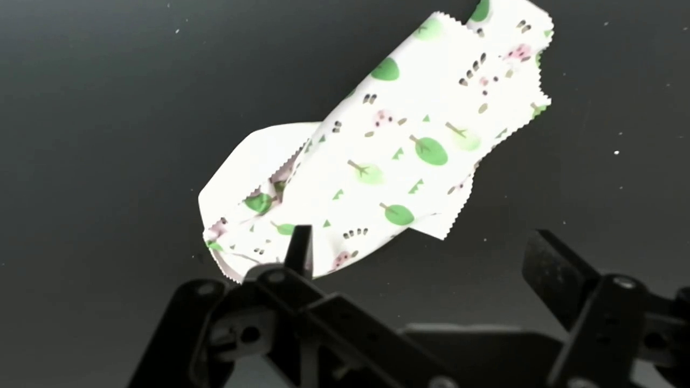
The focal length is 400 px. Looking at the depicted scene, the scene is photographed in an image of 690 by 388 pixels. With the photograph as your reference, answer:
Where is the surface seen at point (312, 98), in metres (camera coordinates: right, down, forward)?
(-0.020, -0.056, 0.225)

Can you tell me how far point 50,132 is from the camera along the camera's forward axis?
25.4 cm

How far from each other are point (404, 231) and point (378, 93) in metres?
0.096

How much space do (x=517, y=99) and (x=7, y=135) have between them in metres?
0.315

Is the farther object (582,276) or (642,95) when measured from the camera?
(642,95)

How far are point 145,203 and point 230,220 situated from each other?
0.249ft

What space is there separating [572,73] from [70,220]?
0.331 metres

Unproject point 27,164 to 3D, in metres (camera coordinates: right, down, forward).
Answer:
(-0.215, -0.021, 0.266)

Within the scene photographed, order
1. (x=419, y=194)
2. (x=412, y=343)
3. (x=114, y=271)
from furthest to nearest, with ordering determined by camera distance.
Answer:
(x=114, y=271) > (x=419, y=194) > (x=412, y=343)

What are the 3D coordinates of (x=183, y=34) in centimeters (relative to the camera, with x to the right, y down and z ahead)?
(-9.1, -8.9, 21.9)

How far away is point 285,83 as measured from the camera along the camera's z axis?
0.733ft

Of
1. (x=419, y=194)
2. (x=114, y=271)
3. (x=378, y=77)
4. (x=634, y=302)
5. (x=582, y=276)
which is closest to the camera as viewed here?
(x=634, y=302)

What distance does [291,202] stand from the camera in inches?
8.29

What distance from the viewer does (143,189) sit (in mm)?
264

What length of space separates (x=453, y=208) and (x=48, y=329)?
343mm

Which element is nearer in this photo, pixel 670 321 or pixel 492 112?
pixel 670 321

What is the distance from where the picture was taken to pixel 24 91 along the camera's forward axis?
0.244 meters

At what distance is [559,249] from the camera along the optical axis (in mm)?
138

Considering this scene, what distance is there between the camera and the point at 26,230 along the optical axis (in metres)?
0.289

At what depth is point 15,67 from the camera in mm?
238

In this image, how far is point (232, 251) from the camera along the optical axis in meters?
0.230

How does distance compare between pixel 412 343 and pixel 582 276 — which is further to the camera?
pixel 582 276

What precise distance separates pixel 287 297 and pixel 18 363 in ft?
1.286
